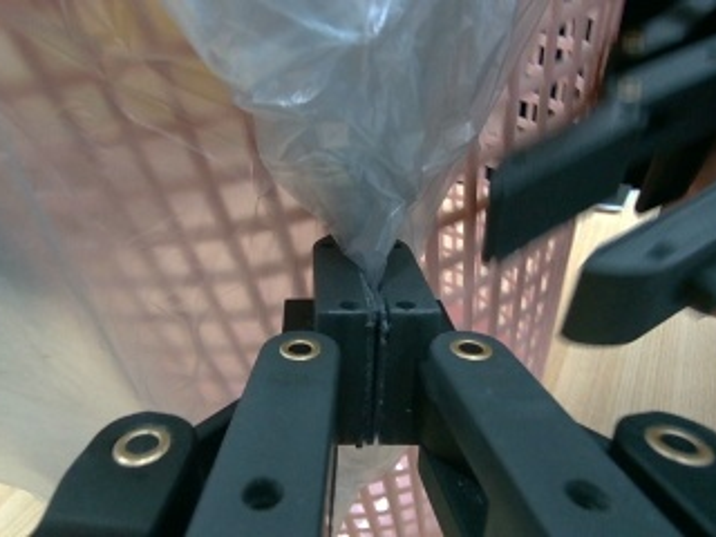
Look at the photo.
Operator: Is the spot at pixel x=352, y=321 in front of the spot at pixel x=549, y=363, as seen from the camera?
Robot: yes
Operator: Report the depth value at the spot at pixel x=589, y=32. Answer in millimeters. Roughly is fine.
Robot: around 121 millimetres
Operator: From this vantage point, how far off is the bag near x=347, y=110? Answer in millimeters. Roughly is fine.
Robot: around 90 millimetres
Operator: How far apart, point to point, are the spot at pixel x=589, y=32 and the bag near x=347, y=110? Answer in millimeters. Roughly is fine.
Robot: around 71 millimetres
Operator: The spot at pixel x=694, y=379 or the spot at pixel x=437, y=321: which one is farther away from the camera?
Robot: the spot at pixel x=694, y=379
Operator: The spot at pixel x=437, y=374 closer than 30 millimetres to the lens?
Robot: no
